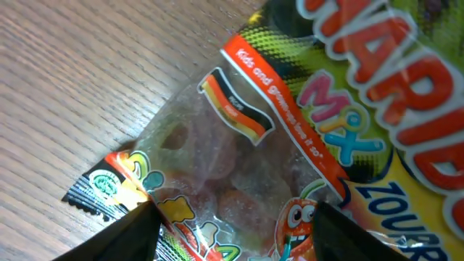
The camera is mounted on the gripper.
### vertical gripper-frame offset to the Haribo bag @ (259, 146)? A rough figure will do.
up: 3 cm

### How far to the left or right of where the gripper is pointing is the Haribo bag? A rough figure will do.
right: 1 cm

